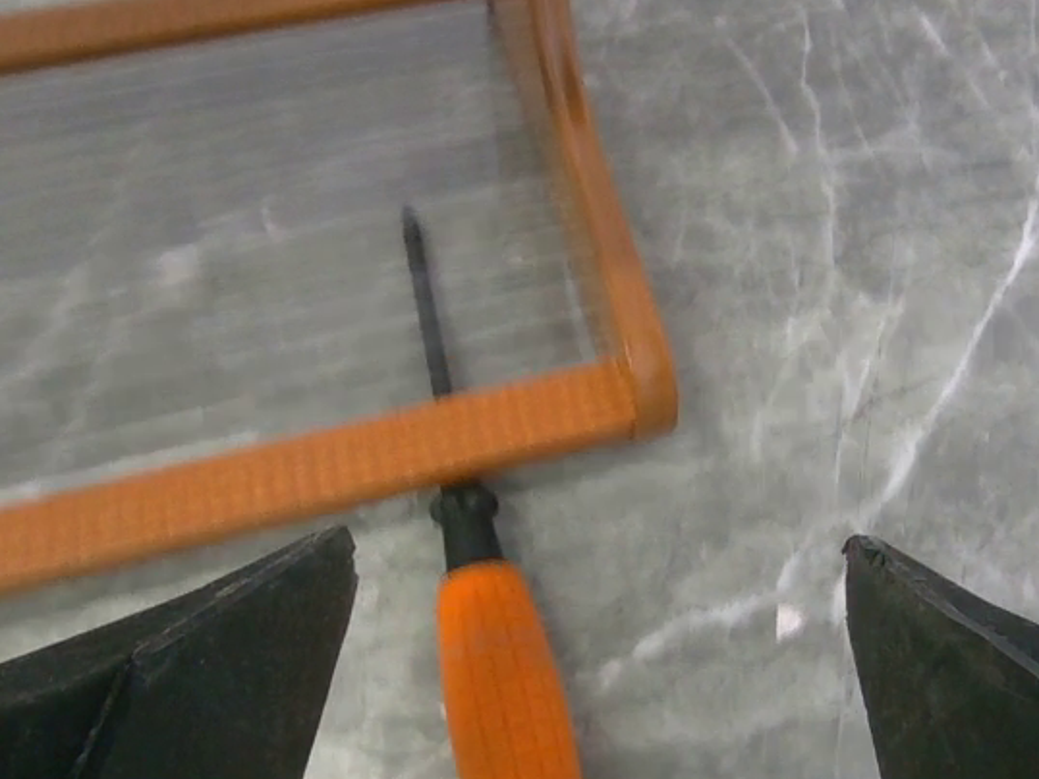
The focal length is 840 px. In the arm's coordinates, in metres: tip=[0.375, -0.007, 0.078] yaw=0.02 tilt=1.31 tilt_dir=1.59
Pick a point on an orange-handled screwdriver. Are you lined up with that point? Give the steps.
Orange-handled screwdriver: at (499, 675)
Going straight down, the gripper lands at: (597, 641)
Gap right in the image ≈ -0.021 m
Gap up in the image ≈ -0.013 m
Image right, in the arm's axes = (cos(yaw), sin(yaw)) = (cos(0.02), sin(0.02)) = (1.000, 0.020)
Image up, in the arm's axes = (-sin(yaw), cos(yaw)) = (-0.020, 1.000)
Move = gap right × image right + gap up × image up = -0.021 × (1.000, 0.020) + (-0.013) × (-0.020, 1.000) = (-0.021, -0.013) m
New position = tip + move = (0.375, -0.007) + (-0.021, -0.013) = (0.354, -0.020) m
Length of the move = √((-0.021)² + (-0.013)²) = 0.025 m
Lined up (within 0.02 m)? 0.025 ≥ 0.02, so no
